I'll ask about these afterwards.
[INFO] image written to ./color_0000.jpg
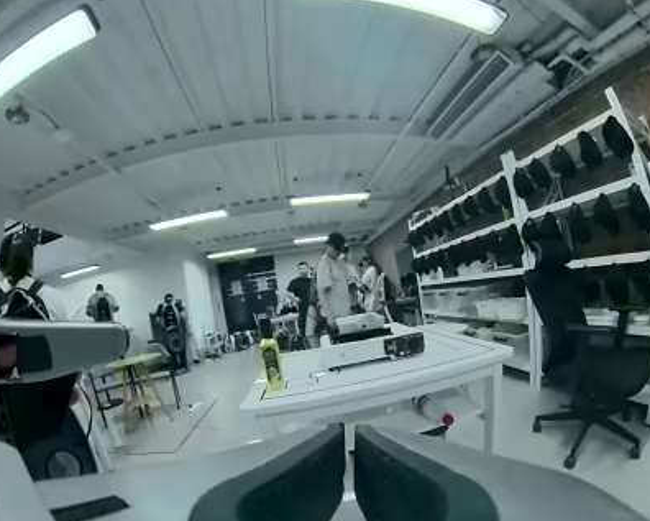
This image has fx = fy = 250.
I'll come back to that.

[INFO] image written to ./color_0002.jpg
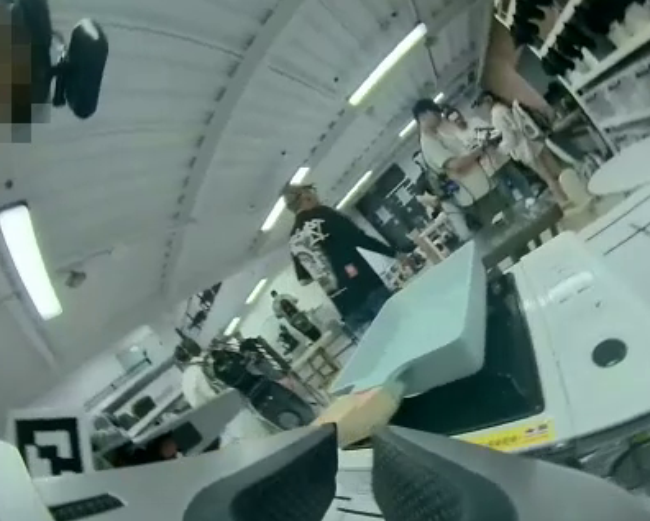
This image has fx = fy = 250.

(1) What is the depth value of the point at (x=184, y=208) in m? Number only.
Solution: 2.90
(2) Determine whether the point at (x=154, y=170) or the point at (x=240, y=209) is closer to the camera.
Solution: point at (x=154, y=170)
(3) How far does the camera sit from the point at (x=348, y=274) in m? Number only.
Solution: 1.51
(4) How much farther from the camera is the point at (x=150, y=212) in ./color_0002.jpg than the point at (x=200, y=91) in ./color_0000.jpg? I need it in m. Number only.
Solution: 0.54
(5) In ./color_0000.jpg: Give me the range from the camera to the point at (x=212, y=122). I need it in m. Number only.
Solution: 2.52
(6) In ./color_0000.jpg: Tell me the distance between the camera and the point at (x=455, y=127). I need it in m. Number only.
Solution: 2.52
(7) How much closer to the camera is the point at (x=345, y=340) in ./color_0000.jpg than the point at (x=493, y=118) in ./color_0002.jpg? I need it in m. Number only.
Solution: 1.36
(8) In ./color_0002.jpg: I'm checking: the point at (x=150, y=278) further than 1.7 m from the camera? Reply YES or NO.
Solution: YES
